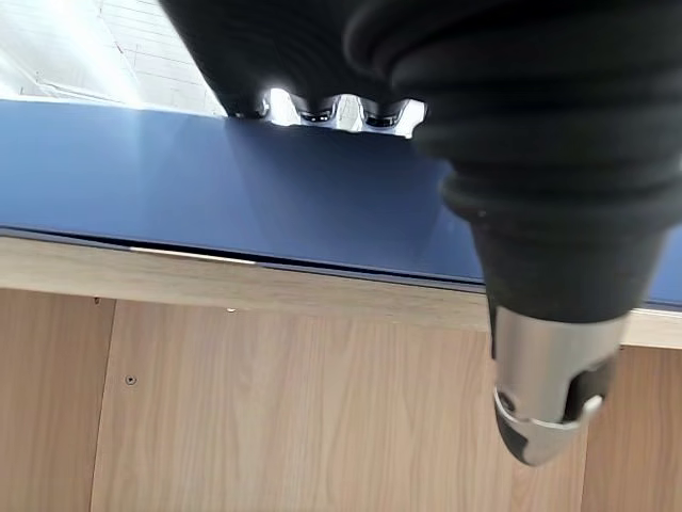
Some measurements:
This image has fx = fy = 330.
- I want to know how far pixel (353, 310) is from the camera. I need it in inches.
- 4.5 inches
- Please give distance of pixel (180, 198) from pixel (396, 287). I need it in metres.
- 0.072 metres
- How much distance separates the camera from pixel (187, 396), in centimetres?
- 42.5 centimetres
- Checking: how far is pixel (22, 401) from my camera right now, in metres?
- 0.265 metres
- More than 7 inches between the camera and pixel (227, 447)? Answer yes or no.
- yes
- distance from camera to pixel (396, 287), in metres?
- 0.108 metres
